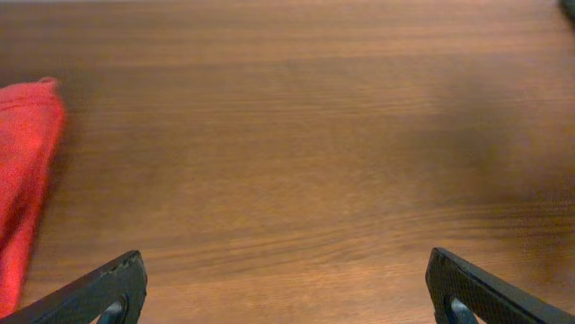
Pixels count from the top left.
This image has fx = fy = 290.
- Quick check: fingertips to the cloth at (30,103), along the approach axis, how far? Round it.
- 22 cm
